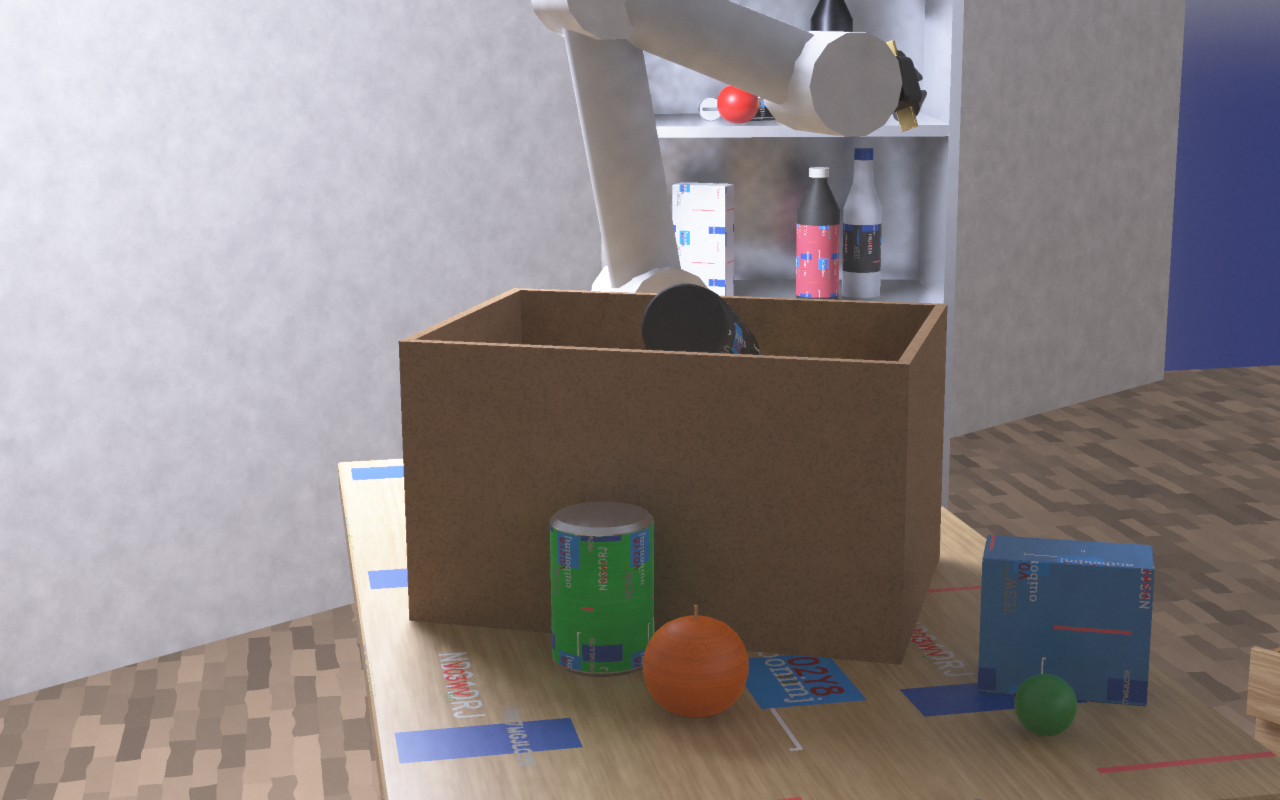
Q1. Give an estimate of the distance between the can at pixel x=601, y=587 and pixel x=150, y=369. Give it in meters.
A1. 2.48 m

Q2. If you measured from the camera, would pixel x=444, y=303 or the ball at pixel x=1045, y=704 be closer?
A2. The ball at pixel x=1045, y=704

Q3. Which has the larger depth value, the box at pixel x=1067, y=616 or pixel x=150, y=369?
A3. Pixel x=150, y=369

